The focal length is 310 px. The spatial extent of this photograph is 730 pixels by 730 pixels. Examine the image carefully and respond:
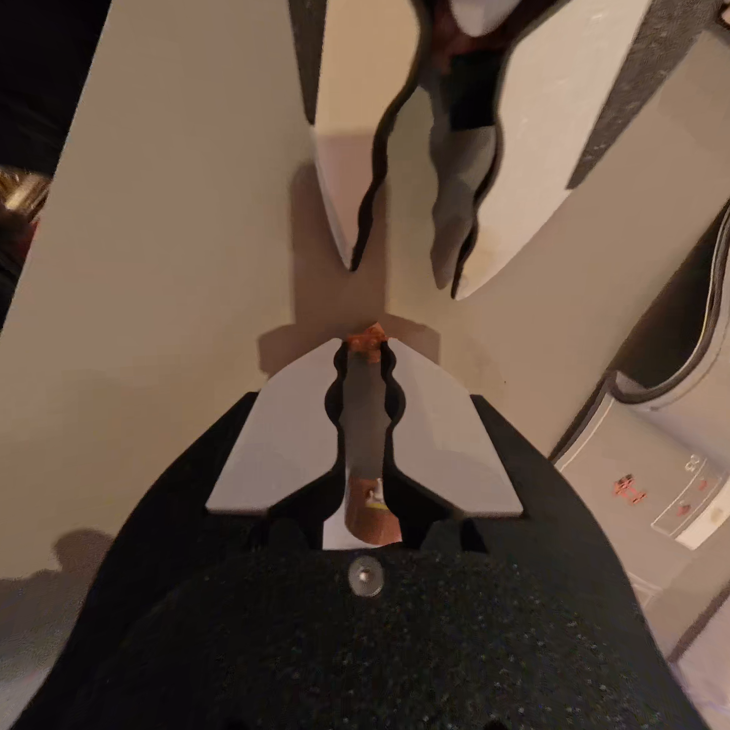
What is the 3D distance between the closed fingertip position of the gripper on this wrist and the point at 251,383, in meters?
0.07

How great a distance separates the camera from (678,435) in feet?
0.54

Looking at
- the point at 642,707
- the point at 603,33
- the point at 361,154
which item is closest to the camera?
the point at 642,707

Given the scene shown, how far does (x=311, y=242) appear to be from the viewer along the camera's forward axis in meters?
0.15

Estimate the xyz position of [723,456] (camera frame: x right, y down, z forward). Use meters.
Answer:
(0.192, 0.049, 0.164)

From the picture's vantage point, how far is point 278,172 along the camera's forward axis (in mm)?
148

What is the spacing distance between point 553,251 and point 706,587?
256mm

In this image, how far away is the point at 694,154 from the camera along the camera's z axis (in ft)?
0.53

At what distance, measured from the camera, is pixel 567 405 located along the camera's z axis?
0.592 ft

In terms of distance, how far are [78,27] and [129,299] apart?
0.435ft

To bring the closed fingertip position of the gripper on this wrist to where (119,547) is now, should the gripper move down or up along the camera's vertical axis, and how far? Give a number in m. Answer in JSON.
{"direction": "down", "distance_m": 0.043}

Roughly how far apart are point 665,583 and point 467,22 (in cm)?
32.5

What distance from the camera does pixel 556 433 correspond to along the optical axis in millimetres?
183

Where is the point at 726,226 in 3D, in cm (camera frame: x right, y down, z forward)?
(19.0, -7.3, 16.1)

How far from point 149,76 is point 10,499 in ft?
0.74

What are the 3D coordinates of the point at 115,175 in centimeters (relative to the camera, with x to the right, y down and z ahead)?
(-11.7, -8.9, 14.3)

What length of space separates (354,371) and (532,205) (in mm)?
106

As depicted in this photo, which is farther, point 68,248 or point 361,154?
point 68,248

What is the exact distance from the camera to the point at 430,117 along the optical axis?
0.489ft

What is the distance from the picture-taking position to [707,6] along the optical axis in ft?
0.22

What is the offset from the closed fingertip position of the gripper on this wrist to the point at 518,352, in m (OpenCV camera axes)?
(0.087, 0.002, 0.029)

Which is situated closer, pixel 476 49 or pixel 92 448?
pixel 476 49

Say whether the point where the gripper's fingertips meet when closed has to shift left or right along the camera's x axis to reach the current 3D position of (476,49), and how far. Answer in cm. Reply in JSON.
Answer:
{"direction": "right", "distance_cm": 4.1}

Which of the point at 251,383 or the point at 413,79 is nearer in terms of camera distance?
the point at 413,79

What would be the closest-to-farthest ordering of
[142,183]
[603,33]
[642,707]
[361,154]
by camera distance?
[642,707]
[603,33]
[361,154]
[142,183]

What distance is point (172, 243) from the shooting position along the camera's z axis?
150mm

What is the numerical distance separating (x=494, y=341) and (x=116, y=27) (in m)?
0.23
